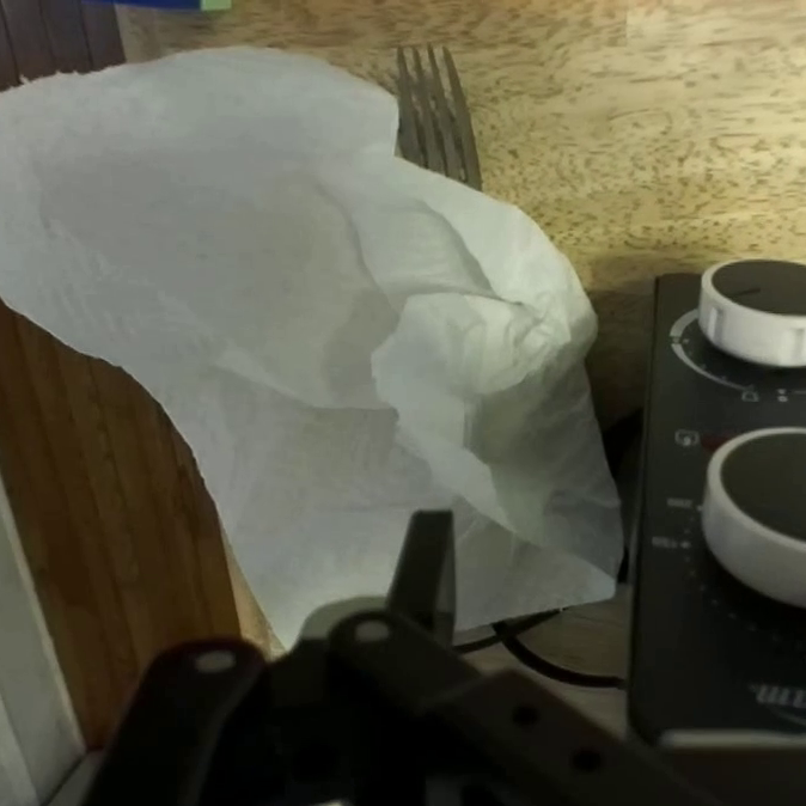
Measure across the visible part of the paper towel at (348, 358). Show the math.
Physical size ≈ 23.7 cm
Edges: (113, 70), (552, 607)
Size in pixels = √((552 - 113)² + (607 - 70)²) = 694 px
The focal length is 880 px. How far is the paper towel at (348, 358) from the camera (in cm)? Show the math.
Distance = focal length · physical size / size in pixels = 880 · 23.7 / 694 = 30.1 cm
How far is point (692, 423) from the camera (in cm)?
21.6
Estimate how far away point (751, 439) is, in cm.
18.0
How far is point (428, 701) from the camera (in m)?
0.095
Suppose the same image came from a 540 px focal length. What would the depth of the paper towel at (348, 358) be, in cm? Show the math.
Distance = focal length · physical size / size in pixels = 540 · 23.7 / 694 = 18.4 cm
